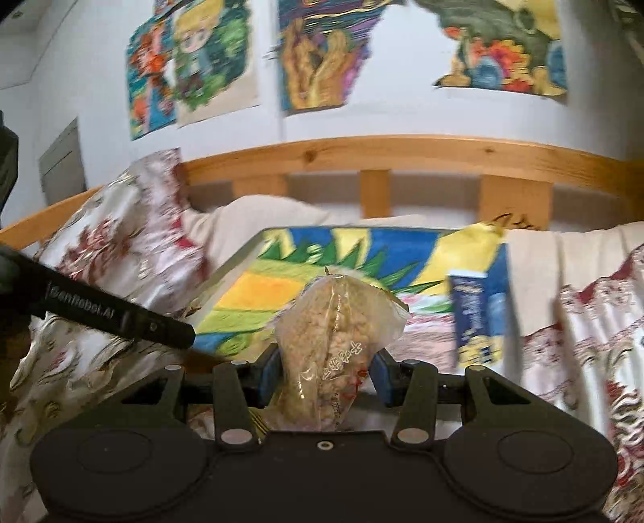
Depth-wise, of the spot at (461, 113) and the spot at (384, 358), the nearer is the spot at (384, 358).
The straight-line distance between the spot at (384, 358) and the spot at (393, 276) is 26 centimeters.
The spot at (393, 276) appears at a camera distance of 36 centimeters.
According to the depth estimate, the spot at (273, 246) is 47 centimeters from the camera.
